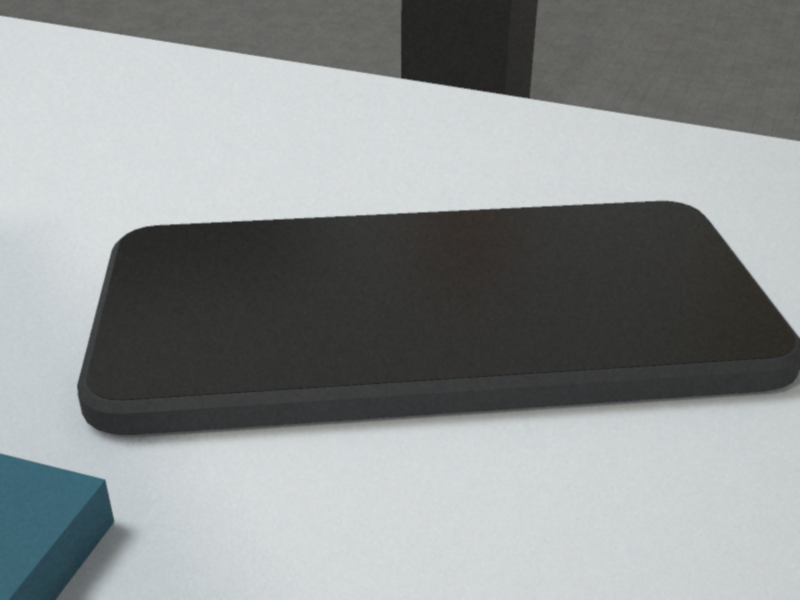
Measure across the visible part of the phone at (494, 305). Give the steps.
Actual span ≈ 14.1 cm
Edge pixels: (90, 333), (760, 288)
Span in pixels = √((760 − 90)² + (333 − 288)²) = 672 px
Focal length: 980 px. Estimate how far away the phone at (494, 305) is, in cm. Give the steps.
Depth = focal length × actual span / span in pixels = 980 × 14.1 / 672 = 20.6 cm
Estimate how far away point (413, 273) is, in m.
0.22
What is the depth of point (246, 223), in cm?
23.5
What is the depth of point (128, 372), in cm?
18.7
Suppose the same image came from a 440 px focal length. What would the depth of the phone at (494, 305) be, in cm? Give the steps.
Depth = focal length × actual span / span in pixels = 440 × 14.1 / 672 = 9.2 cm
